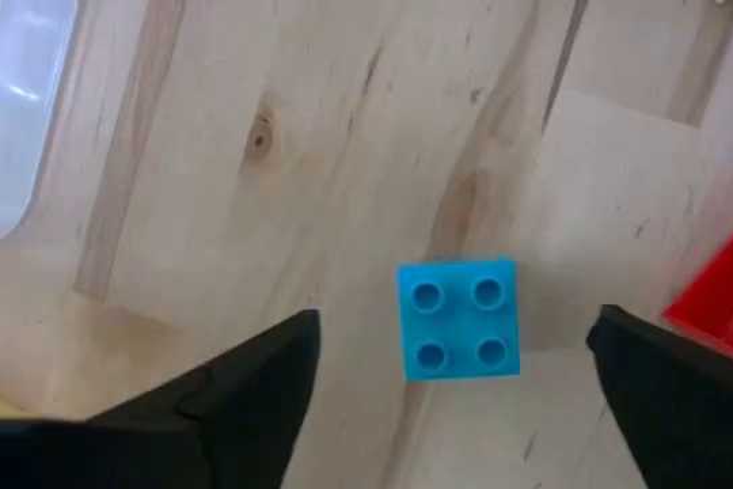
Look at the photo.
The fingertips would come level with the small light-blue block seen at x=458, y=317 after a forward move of 0.9cm.
